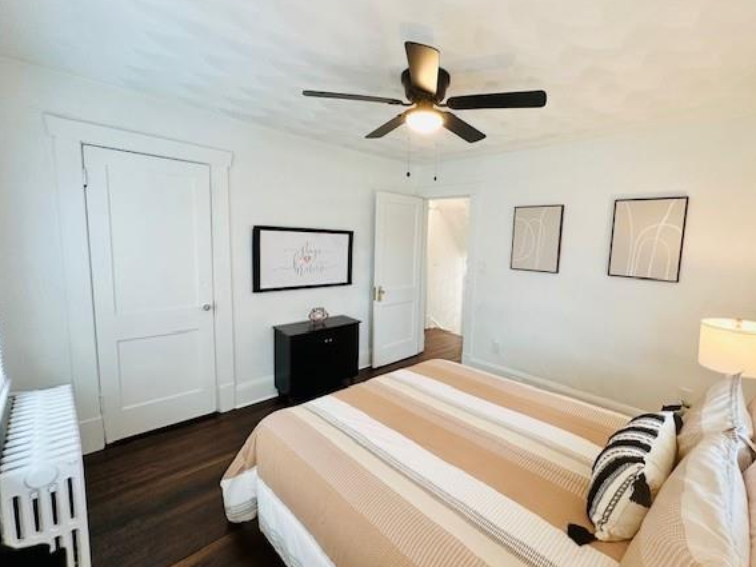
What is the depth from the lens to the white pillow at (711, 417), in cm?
134.1
